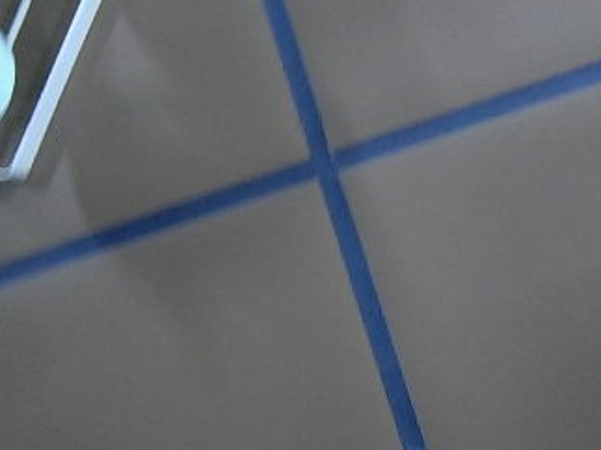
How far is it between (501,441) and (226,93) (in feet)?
0.655

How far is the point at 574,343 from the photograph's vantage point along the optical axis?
373mm

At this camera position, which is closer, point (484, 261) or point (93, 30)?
point (484, 261)

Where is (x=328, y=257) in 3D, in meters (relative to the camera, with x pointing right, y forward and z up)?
(0.013, 0.393, -0.015)

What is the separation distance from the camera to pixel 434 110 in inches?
15.32

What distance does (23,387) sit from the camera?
41.2 centimetres

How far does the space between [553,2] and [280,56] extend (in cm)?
12.9

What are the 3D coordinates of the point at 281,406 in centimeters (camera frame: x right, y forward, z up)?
(-0.8, 39.3, -8.0)

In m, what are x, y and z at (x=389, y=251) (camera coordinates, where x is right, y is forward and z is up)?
(0.040, 0.389, -0.012)

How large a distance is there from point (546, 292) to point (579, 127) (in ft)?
0.250

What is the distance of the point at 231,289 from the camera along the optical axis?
40.0 cm

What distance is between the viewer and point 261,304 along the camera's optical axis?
397 mm

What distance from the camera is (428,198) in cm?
38.7

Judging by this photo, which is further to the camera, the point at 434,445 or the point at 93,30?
the point at 93,30

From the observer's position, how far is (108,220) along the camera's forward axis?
0.411m

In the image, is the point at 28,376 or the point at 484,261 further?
the point at 28,376

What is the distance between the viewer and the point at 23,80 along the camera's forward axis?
0.420 meters

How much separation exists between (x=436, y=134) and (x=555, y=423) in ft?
0.453

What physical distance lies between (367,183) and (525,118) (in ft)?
0.255

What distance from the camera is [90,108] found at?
41.5 centimetres

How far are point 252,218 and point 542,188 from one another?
5.20 inches
